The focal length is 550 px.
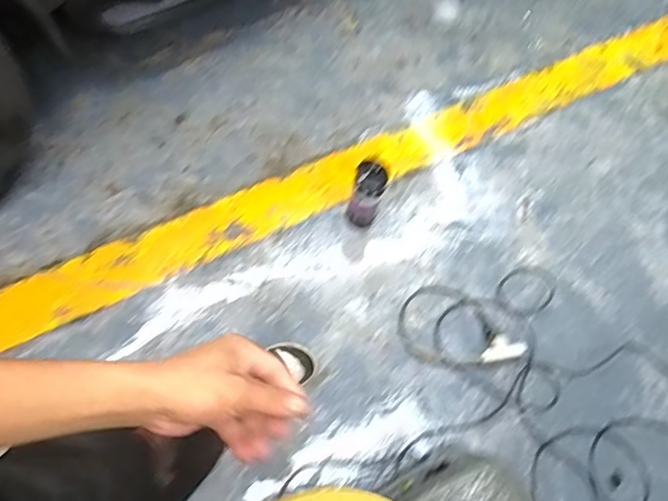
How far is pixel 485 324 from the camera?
1368mm

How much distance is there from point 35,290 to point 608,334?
1409mm

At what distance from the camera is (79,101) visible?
1.538 meters

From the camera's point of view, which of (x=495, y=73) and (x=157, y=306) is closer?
(x=157, y=306)

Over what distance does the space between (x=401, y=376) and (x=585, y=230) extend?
0.656 meters

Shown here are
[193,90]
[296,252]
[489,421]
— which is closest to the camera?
[489,421]

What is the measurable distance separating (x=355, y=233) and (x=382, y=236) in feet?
0.243

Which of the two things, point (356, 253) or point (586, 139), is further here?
point (586, 139)

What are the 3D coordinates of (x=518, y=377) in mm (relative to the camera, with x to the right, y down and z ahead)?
(442, 304, 1321)

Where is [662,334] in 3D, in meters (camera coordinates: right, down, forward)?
(0.818, 0.211, 1.375)

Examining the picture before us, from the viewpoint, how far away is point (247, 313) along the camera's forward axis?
135.3cm

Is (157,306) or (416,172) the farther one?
(416,172)

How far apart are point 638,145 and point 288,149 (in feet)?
3.349

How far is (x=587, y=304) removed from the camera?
55.54 inches

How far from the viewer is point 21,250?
1379 millimetres

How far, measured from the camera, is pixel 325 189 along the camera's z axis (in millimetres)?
1499

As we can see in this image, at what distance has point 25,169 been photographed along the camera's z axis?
1.418 meters

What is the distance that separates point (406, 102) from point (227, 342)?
1342 millimetres

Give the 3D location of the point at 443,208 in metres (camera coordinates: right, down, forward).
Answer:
(0.299, -0.115, 1.511)

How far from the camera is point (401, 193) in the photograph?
1517 mm

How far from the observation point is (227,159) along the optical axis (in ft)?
5.006

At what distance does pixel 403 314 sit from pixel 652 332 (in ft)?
2.042

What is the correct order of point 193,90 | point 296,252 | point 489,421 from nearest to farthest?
point 489,421 < point 296,252 < point 193,90
